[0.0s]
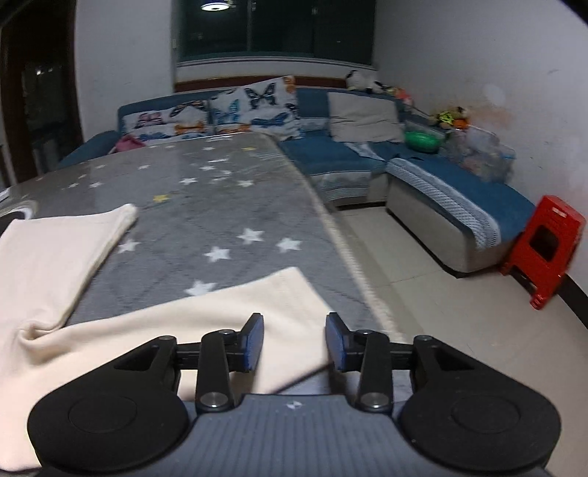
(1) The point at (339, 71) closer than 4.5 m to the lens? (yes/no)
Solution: Yes.
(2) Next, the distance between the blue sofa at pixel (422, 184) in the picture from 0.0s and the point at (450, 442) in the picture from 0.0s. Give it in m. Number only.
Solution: 1.43
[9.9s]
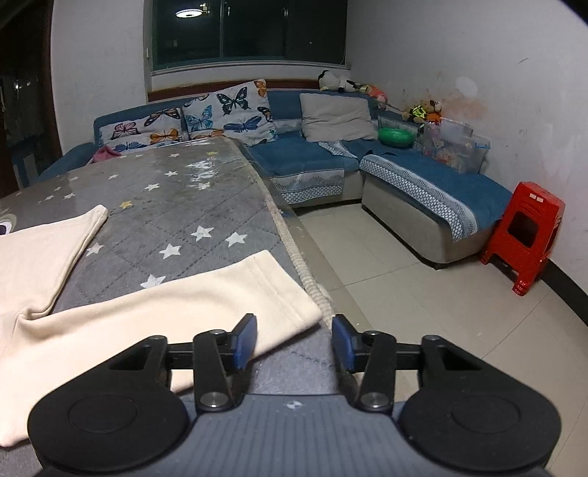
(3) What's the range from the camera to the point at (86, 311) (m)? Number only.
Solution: 0.16
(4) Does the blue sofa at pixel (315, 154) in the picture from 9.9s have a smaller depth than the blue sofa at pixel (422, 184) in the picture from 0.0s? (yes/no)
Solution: No.
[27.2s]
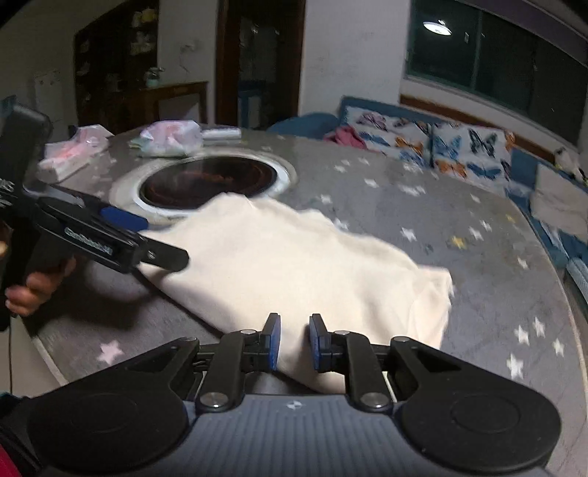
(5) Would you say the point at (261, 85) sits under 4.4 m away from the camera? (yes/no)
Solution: Yes.
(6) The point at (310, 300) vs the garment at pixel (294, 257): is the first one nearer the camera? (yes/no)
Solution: Yes.
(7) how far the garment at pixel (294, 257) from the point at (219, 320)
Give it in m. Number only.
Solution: 0.08
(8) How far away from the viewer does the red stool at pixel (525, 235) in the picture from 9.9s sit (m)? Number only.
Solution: 0.99
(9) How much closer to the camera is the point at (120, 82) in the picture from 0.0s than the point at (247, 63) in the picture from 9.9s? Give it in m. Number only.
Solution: 0.64
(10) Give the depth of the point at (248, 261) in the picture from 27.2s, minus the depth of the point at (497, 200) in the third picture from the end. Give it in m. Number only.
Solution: -0.91
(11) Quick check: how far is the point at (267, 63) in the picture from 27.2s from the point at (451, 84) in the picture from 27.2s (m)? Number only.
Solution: 2.62
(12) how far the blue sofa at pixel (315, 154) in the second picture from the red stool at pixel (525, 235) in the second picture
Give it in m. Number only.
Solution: 1.27
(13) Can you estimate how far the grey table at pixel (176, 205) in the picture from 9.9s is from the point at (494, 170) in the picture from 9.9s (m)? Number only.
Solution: 1.85
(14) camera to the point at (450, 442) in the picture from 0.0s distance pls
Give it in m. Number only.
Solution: 0.04
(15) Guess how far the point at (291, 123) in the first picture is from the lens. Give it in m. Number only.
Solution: 1.74
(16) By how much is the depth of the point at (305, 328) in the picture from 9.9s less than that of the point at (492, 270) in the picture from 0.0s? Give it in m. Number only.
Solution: 1.05
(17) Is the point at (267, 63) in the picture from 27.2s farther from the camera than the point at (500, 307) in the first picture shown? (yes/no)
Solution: Yes.
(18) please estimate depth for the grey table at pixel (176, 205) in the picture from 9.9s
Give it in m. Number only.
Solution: 0.31
